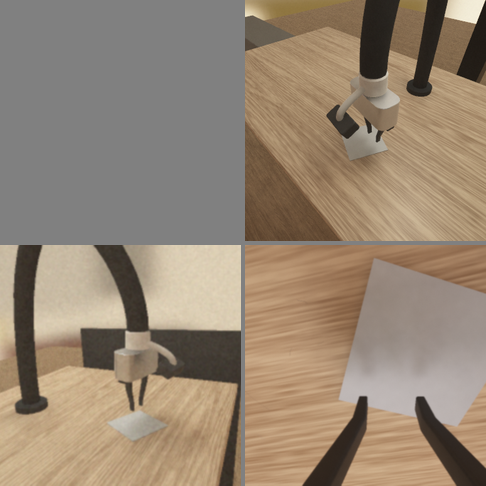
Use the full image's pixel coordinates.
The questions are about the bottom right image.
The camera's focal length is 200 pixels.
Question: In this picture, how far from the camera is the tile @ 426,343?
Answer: Roughly 5.3 inches

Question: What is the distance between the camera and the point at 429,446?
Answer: Roughly 7.3 inches

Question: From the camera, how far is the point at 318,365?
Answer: Roughly 5.9 inches

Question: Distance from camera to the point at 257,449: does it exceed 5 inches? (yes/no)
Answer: Yes

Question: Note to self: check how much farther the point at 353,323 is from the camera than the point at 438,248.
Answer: Roughly 0.9 inches

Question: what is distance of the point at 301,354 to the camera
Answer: Roughly 5.8 inches

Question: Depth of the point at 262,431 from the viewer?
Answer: Roughly 7.3 inches

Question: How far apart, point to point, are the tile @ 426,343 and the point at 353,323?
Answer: Roughly 2.0 inches

